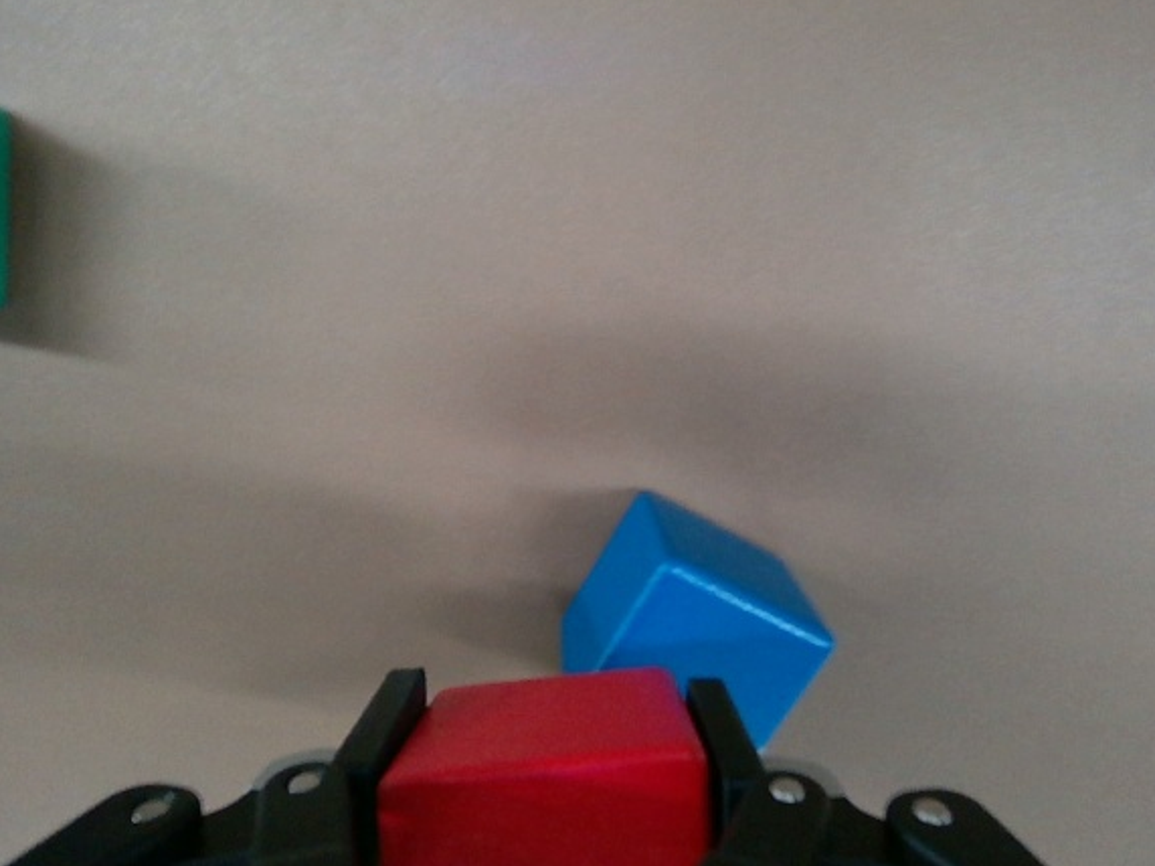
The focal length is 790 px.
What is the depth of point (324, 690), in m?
0.235
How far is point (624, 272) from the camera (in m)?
0.209
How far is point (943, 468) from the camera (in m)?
0.229
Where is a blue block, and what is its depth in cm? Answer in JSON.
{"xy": [696, 618], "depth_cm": 18.4}
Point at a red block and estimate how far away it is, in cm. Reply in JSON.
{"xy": [547, 790], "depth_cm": 12.0}
